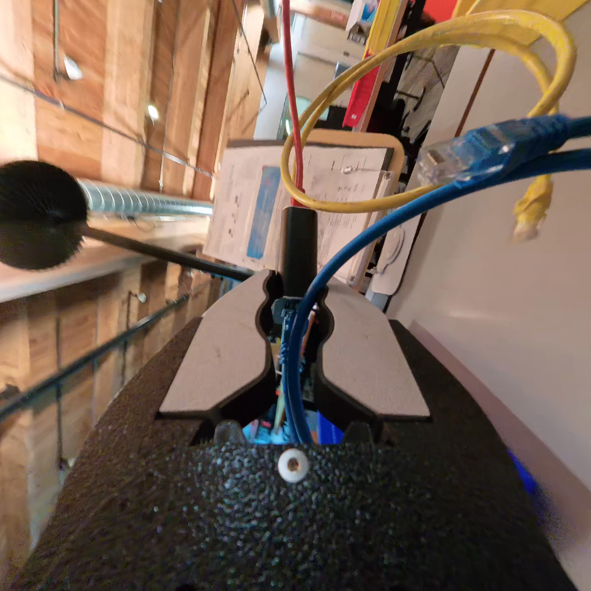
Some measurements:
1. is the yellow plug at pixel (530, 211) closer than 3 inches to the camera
no
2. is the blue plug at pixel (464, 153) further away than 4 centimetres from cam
yes
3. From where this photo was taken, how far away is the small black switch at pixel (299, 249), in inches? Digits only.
5.2
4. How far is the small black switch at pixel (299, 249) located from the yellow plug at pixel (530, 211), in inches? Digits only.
5.4
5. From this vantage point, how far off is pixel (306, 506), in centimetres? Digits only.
4.4
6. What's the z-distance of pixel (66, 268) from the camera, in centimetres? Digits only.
208.8
